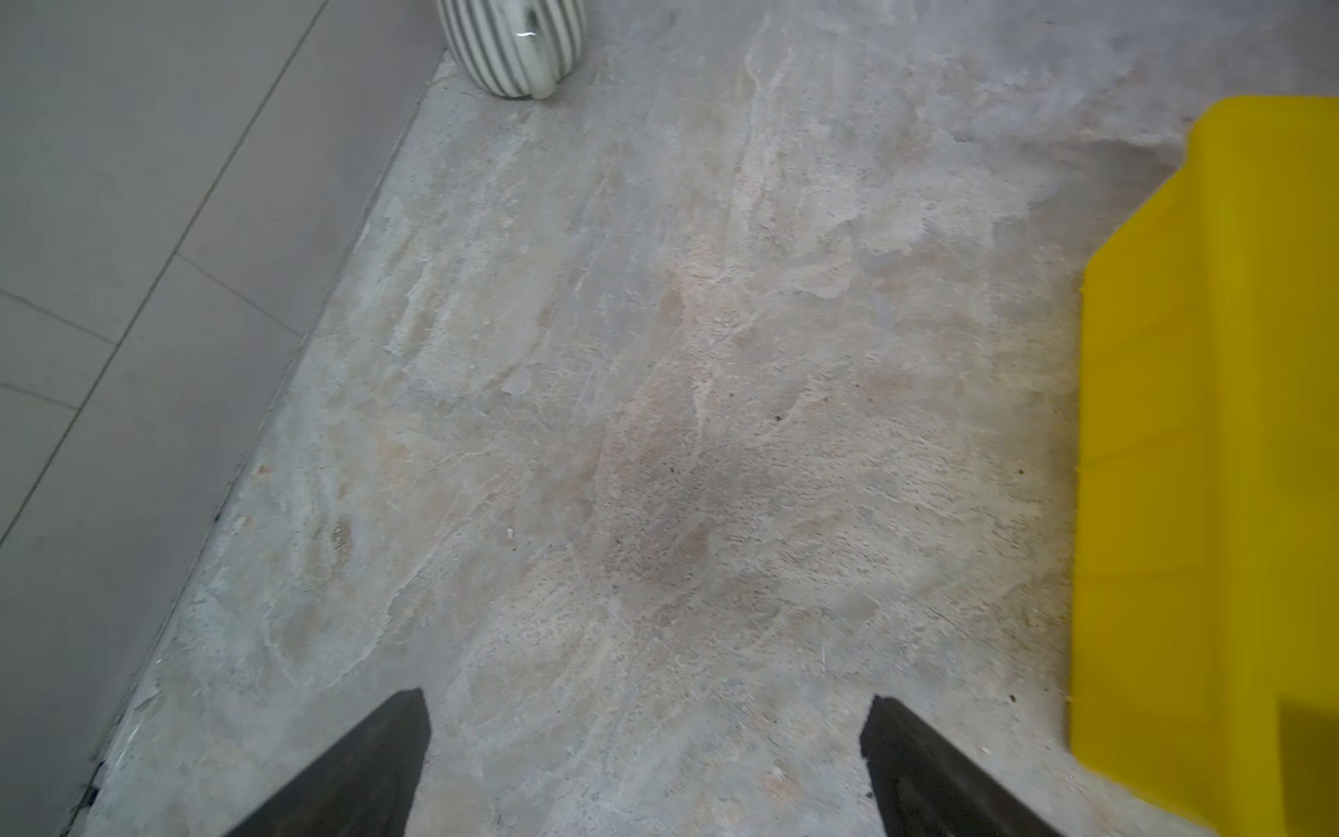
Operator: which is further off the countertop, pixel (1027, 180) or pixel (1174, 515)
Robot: Pixel (1174, 515).
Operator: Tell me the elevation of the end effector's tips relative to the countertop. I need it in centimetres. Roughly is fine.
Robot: 12 cm.
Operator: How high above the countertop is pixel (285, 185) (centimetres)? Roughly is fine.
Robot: 3 cm.
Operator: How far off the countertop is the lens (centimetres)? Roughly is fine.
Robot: 22 cm.
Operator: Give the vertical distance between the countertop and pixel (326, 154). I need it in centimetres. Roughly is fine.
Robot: 2 cm.
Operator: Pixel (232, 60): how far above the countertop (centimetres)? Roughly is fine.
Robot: 7 cm.
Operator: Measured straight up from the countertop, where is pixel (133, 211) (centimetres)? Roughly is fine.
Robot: 7 cm.
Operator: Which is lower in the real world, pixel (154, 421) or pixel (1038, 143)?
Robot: Pixel (1038, 143).
